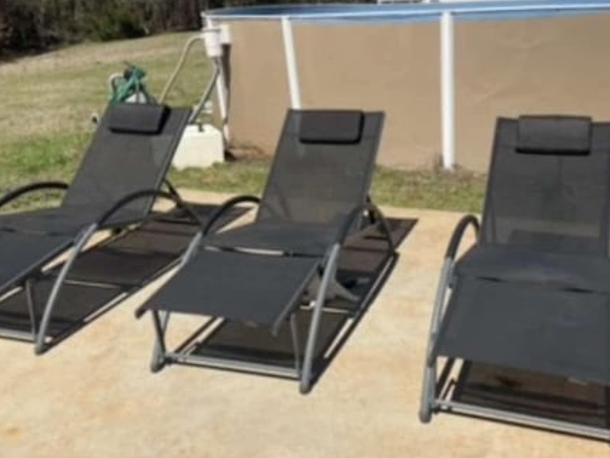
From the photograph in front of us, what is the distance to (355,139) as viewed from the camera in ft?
14.9

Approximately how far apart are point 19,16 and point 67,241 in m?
19.2

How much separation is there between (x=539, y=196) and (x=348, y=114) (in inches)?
56.5

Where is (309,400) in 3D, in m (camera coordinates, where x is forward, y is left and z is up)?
(3.12, -0.03, -0.77)

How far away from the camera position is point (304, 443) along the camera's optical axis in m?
2.84

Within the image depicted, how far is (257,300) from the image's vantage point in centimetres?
320

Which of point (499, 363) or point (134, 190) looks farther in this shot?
point (134, 190)

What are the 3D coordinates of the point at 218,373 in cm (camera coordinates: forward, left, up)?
(340, 42, -70)

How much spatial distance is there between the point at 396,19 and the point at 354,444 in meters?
4.56

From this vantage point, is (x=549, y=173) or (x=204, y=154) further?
(x=204, y=154)

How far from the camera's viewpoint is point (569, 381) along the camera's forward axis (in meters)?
3.11

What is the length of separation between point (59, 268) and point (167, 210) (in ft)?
4.10

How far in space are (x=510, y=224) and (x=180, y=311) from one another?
1.93 meters

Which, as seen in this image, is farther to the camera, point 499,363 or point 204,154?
point 204,154

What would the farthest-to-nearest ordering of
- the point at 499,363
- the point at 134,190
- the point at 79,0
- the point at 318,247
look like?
the point at 79,0
the point at 134,190
the point at 318,247
the point at 499,363

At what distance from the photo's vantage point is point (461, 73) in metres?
6.24

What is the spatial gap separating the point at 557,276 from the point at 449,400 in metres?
0.75

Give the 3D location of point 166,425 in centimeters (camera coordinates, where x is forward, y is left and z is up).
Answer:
(303, 59, -84)

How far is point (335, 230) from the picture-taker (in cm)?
386

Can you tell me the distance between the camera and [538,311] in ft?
9.46

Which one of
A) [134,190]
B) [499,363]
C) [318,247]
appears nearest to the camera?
[499,363]

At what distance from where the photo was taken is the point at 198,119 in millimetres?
8562

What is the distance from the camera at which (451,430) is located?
2.83m
